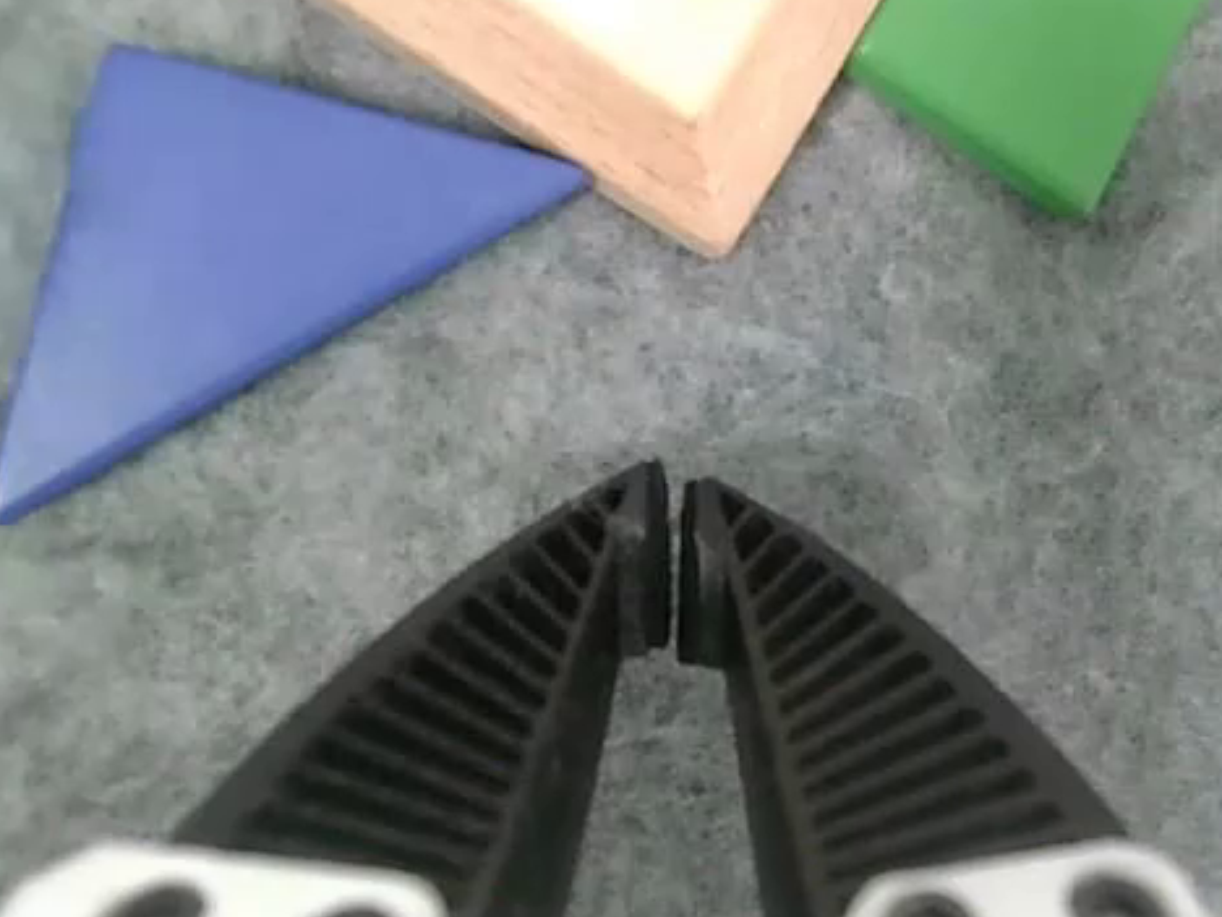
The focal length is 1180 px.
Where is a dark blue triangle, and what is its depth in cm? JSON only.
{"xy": [244, 252], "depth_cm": 11.4}
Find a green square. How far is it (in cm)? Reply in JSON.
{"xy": [1027, 14], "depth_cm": 13.8}
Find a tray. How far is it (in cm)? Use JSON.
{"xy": [424, 3], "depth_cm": 12.5}
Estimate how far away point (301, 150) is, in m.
0.115
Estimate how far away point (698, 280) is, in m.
0.135
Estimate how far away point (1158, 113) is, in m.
0.151
